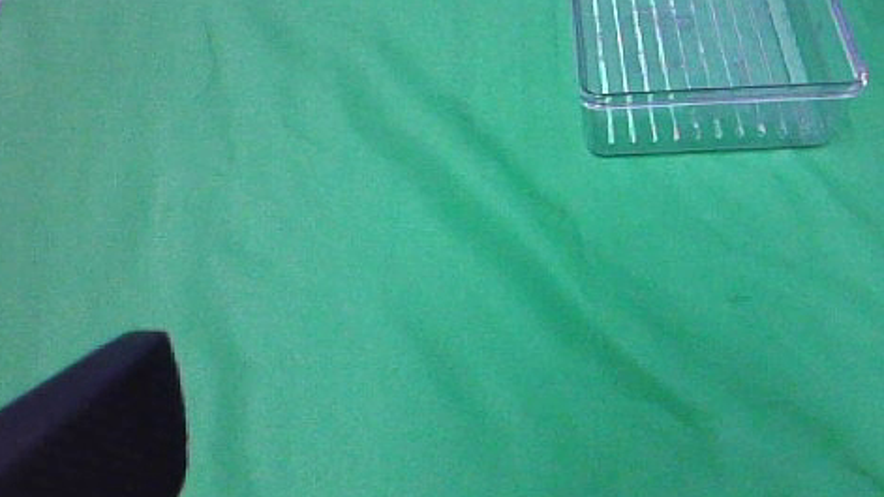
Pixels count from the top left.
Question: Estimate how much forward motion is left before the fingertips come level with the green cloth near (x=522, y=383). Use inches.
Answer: roughly 8.8 inches

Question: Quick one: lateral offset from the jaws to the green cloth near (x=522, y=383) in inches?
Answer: 0.4 inches to the left

